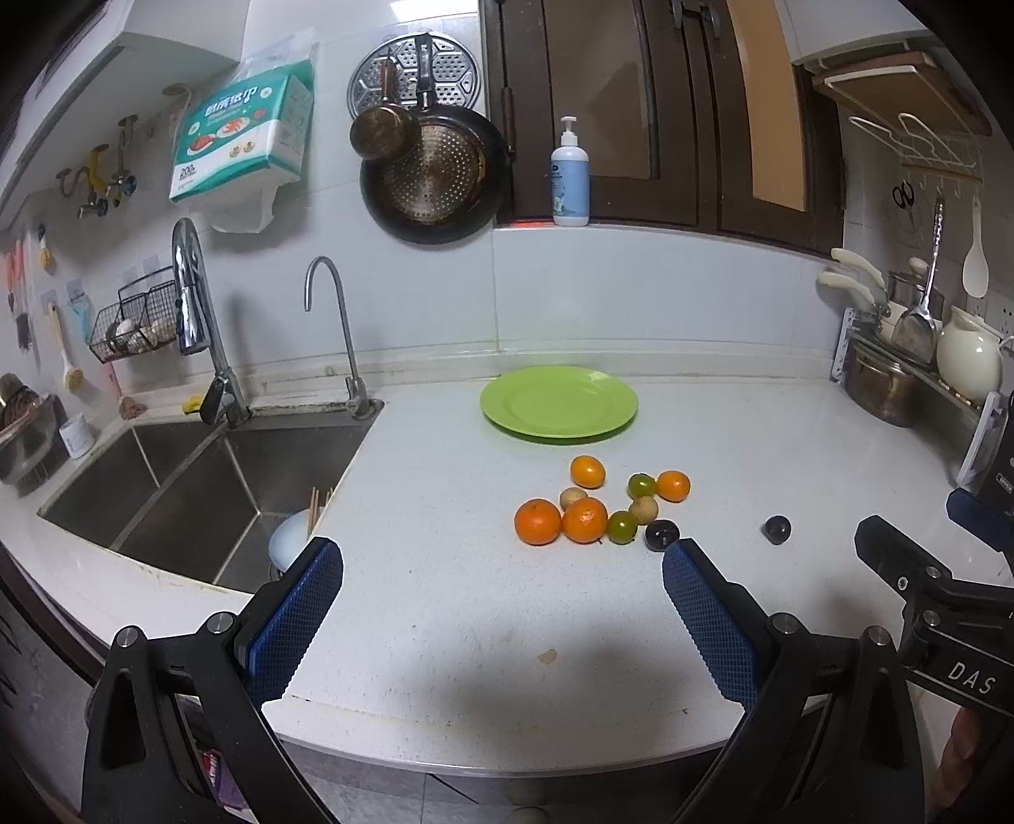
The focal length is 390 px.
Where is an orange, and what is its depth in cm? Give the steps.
Location: (537, 519)
Opposite edges: (514, 522), (561, 522)
Size in the image = 561 − 514 = 47 px
Actual size ≈ 4.0 cm
Depth = focal length × actual size ÷ size in the image = 390 × 4.0 ÷ 47 = 33.2 cm
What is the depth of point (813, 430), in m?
0.46
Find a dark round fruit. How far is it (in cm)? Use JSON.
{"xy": [660, 533], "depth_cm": 30.0}
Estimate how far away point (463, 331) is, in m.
0.62
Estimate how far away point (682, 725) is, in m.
0.17
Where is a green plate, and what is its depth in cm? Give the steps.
Location: (540, 402)
Opposite edges: (480, 402), (637, 402)
Size in the image = 637 − 480 = 157 px
Actual size ≈ 21.7 cm
Depth = focal length × actual size ÷ size in the image = 390 × 21.7 ÷ 157 = 53.9 cm
